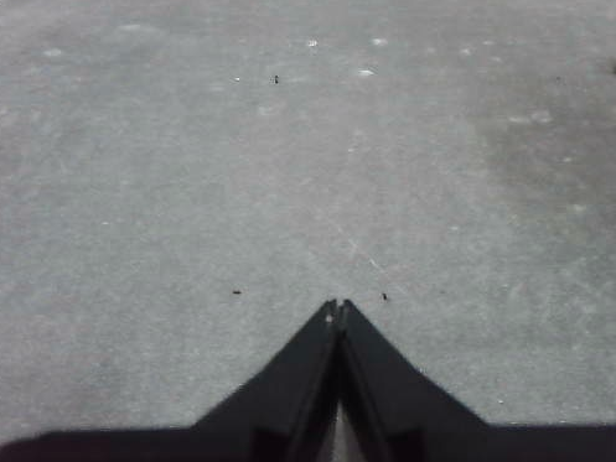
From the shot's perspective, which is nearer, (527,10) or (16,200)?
(16,200)

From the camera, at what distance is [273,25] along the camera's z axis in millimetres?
567

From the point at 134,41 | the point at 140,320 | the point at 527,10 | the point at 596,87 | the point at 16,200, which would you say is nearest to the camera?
the point at 140,320

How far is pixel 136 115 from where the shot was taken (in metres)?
0.424

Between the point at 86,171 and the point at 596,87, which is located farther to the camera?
the point at 596,87

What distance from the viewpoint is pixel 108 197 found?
345mm

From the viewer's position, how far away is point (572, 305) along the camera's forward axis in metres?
0.263

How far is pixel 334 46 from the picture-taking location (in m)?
0.521

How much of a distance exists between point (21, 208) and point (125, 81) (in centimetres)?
17.4

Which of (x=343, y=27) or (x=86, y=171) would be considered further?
(x=343, y=27)

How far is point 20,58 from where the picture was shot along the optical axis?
51.8 cm

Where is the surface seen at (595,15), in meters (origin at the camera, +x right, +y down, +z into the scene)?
(0.296, -0.222, 0.559)

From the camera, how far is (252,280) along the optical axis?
0.285 meters

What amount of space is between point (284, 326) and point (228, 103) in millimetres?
232

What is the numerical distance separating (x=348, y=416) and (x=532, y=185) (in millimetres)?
268

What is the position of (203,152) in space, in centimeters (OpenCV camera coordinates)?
(-7.0, -5.3, 38.1)

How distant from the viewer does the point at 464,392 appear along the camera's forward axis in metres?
0.230

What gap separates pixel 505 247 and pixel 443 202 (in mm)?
48

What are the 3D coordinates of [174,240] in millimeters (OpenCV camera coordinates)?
(-73, 5, 312)

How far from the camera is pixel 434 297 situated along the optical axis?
0.270 meters

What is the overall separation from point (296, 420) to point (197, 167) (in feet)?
0.988

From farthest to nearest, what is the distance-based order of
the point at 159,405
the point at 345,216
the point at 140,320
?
the point at 345,216
the point at 140,320
the point at 159,405
